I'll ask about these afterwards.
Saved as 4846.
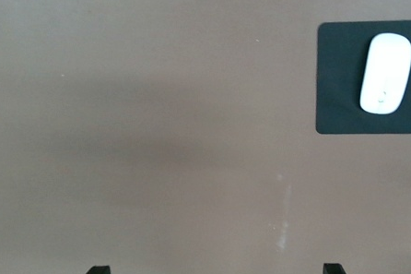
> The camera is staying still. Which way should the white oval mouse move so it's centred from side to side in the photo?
left
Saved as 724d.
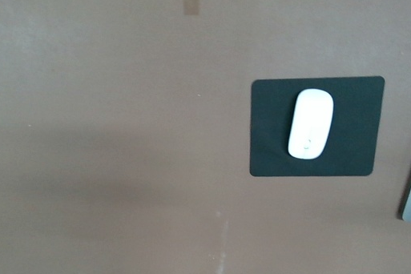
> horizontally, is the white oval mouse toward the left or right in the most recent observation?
right
